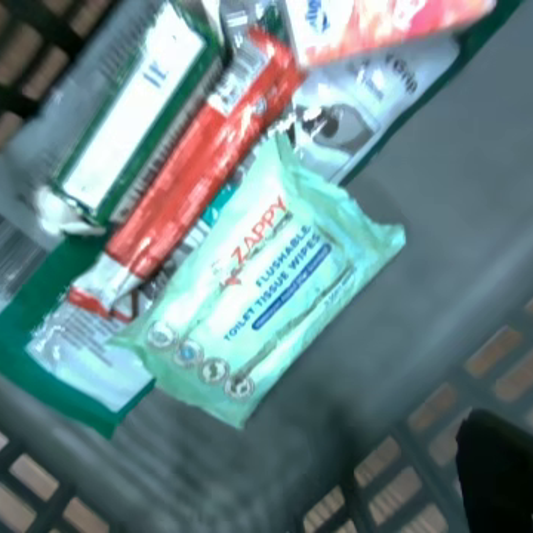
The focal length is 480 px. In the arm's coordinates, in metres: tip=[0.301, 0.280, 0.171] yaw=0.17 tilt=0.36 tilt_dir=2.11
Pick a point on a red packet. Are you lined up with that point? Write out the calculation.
Red packet: at (341, 28)
Spot straight below the gripper: (247, 310)
Gap right in the picture ~ 0.036 m
Gap up in the picture ~ 0.115 m
Picture right, in the arm's axes = (cos(yaw), sin(yaw)) = (cos(0.17), sin(0.17)) = (0.986, 0.169)
Picture up, in the arm's axes = (-sin(yaw), cos(yaw)) = (-0.169, 0.986)
Move = gap right * picture right + gap up * picture up = 0.036 * (0.986, 0.169) + 0.115 * (-0.169, 0.986) = (0.016, 0.119) m
New position = tip + move = (0.301, 0.280) + (0.016, 0.119) = (0.317, 0.399) m
Length of the move = sqrt(0.016**2 + 0.119**2) = 0.120 m
Lined up (within 0.02 m)? 0.120 >= 0.02, so no
